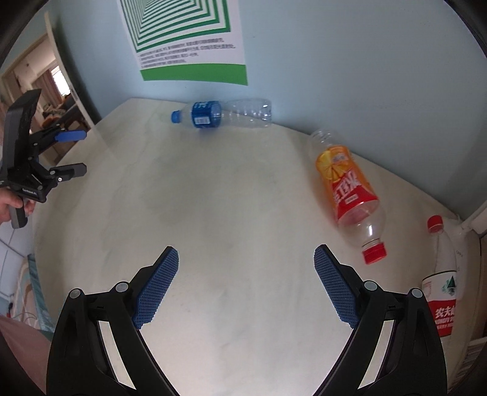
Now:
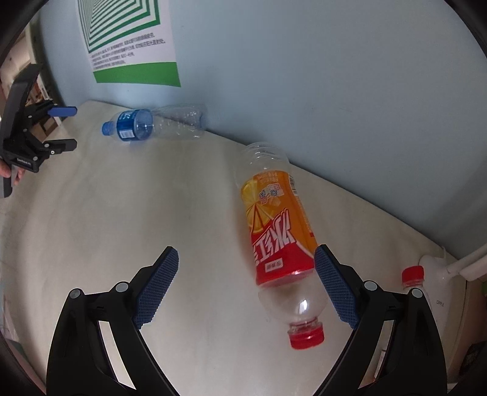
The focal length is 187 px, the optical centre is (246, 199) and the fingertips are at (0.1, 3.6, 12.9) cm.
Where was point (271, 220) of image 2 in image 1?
[344, 173]
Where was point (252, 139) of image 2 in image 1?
[311, 129]
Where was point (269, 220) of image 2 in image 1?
[343, 173]
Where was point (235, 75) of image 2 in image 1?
[298, 79]
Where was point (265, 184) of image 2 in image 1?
[336, 153]
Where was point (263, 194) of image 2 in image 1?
[336, 159]
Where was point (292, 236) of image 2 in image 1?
[359, 181]
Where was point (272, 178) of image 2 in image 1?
[339, 149]
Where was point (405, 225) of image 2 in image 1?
[426, 194]
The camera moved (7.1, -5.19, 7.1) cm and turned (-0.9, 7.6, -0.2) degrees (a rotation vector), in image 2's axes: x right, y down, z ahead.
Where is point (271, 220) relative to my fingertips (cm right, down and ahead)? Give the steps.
Same point in image 1: (344, 173)
Lens distortion: large, but it mostly cancels out here
Without the rotation = (344, 173) rotated by (0.9, -7.6, 0.2) degrees = (315, 172)
Shift in y = 172 - 220 = -48 px
Pixels from centre = 172 - 199 = -27 px
Depth = (focal length · move down - pixels from centre · move ahead) / shift = (187 · (-5.19) - (-27) · 7.1) / (-48) = (-970.53 - (-191.7)) / (-48) = -778.83 / (-48) = 16.2 cm
Right of the camera = (x - centre x) · depth / focal length = (271 - 246) · 16.2 / 187 = 2.2 cm
Down from the camera = (y - centre y) · depth / focal length = (220 - 199) · 16.2 / 187 = 1.8 cm
From the fingertips = (right, down, depth) - fingertips = (2.2, 1.8, 16.2) - (0.1, 3.6, 12.9) = (2.1, -1.8, 3.3) cm
Between the fingers? no
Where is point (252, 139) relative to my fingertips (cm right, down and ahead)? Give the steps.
Same point in image 1: (311, 129)
Lens distortion: too large to triangulate
Estimated depth ≈ 27.6 cm
Right of the camera = (x - centre x) · depth / focal length = (252 - 246) · 27.6 / 187 = 0.9 cm
Down from the camera = (y - centre y) · depth / focal length = (139 - 199) · 27.6 / 187 = -8.9 cm
From the fingertips = (right, down, depth) - fingertips = (0.9, -8.9, 27.6) - (0.1, 3.6, 12.9) = (0.8, -12.5, 14.7) cm
Between the fingers? no
